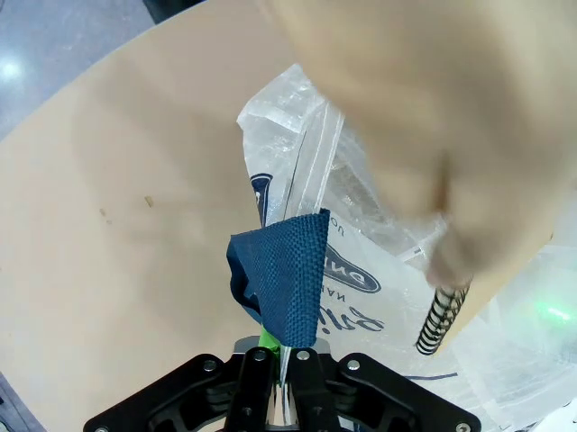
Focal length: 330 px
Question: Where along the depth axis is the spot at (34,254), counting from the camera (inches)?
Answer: It's about 12.5 inches away.

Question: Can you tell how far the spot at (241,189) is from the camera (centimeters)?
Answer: It's roughly 34.8 centimeters from the lens.

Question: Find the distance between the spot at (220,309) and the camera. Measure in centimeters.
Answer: About 35.0 centimeters.

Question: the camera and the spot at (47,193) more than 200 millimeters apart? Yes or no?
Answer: Yes

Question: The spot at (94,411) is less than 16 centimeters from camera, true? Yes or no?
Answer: No

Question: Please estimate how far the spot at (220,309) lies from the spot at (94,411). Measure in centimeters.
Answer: It's about 24.9 centimeters.

